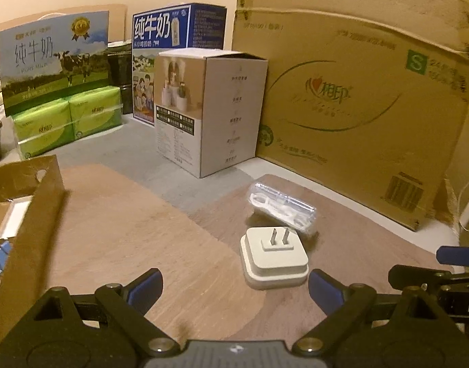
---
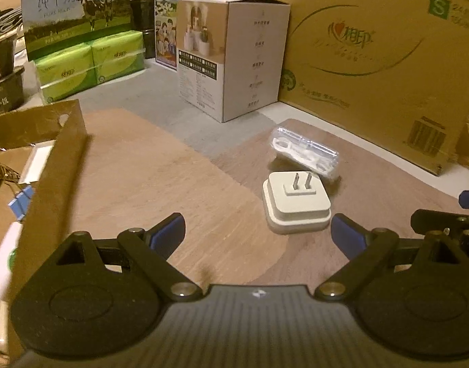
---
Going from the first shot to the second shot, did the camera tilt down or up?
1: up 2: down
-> 2
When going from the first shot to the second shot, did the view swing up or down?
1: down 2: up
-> 1
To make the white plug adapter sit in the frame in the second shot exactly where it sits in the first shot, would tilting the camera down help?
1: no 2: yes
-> 1
